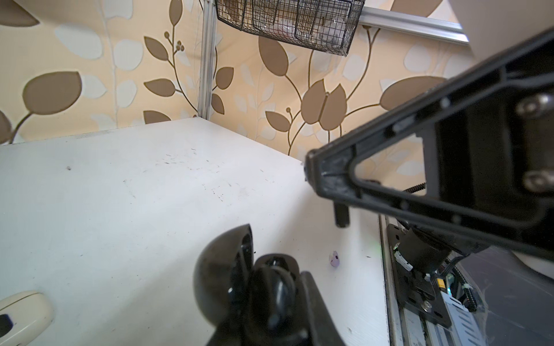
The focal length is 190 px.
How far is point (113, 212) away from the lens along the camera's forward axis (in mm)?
299

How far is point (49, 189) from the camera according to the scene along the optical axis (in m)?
0.30

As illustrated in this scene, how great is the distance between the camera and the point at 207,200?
0.37m

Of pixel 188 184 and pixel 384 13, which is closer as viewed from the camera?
pixel 188 184

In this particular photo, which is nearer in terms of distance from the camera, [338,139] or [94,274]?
[338,139]

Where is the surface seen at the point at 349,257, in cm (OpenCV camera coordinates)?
(12.8, 14.1, 34.2)

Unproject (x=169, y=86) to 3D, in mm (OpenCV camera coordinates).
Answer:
(-364, -273, 652)

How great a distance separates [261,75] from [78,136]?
53.8 cm

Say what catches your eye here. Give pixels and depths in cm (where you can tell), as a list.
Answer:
- black charging case (221,270)
- lavender earbud (334,259): 31.6 cm

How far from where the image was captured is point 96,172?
1.191 feet

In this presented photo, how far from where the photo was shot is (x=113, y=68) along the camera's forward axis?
0.50m

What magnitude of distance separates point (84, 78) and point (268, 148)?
49.4 centimetres

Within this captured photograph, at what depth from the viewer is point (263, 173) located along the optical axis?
52.3cm

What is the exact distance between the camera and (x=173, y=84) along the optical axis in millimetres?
666

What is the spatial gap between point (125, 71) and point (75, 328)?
570mm

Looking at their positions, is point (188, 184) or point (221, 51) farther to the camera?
point (221, 51)

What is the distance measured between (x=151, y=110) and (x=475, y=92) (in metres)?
0.75

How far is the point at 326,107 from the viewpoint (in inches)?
25.23
